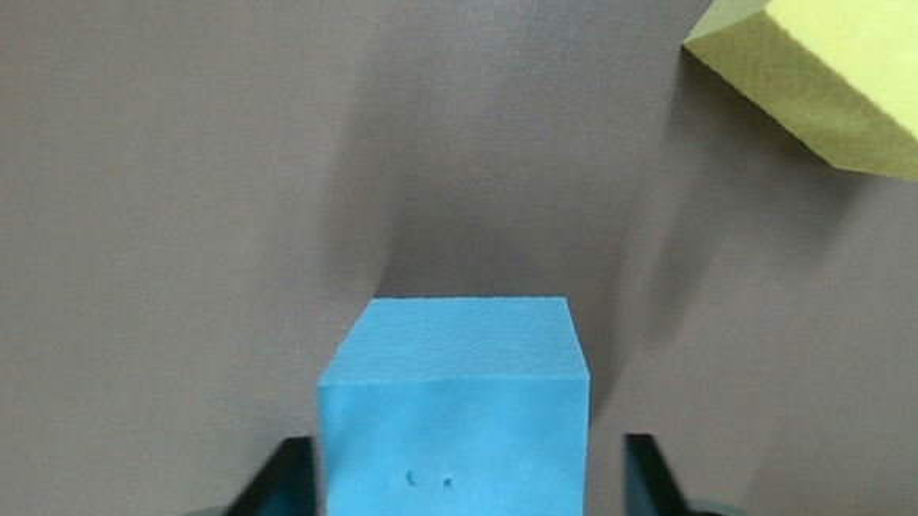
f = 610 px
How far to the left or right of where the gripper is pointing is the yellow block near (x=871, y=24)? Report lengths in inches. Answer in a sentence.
The left/right displacement of the yellow block near (x=871, y=24) relative to the tool tip is 3.2 in to the right.
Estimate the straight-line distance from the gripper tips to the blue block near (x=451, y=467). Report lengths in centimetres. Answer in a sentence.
The blue block near (x=451, y=467) sits 3.1 cm from the gripper's fingertips.
